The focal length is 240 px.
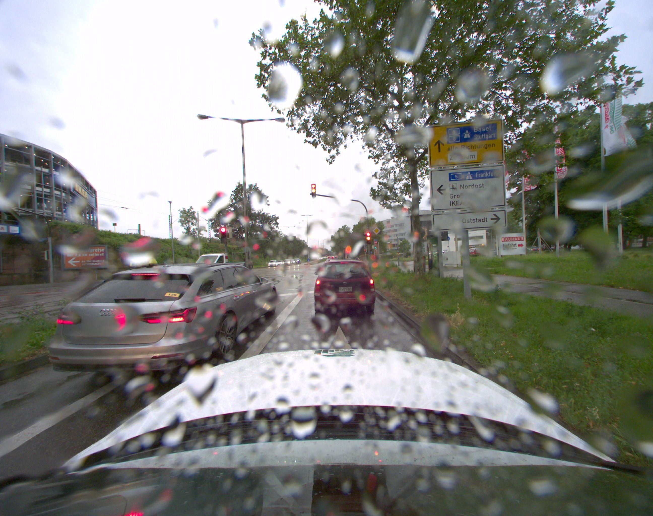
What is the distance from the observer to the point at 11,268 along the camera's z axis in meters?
26.3

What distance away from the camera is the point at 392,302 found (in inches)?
286

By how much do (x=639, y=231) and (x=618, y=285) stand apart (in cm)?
184

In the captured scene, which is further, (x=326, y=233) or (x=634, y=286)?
(x=634, y=286)

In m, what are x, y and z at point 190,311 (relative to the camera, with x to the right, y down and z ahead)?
(-1.77, 0.68, 3.09)

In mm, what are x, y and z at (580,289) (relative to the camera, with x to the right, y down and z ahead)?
(8488, 1097, 8301)

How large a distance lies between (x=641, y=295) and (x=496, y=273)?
7.37 meters

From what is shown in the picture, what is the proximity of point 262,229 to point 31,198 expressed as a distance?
5200cm

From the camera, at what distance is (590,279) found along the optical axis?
961 cm

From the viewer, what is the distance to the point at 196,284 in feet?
11.0

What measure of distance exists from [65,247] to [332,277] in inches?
1498

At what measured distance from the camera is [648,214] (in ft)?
25.6

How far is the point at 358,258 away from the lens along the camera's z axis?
621 cm

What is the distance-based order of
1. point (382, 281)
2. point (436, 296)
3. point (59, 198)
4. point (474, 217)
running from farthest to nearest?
point (59, 198), point (382, 281), point (436, 296), point (474, 217)

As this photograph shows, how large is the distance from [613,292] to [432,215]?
6.28 m

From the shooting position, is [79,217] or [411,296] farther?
[79,217]

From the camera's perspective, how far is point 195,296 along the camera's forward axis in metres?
3.26

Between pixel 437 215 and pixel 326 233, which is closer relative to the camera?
pixel 326 233

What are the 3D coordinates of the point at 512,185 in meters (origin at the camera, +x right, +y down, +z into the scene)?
(4.72, -1.81, 6.35)

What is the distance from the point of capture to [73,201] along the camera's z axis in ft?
216

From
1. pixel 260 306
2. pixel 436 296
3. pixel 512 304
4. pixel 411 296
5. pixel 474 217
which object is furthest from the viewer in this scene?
pixel 411 296

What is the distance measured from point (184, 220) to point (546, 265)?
52.7 metres

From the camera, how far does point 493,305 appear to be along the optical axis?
615cm
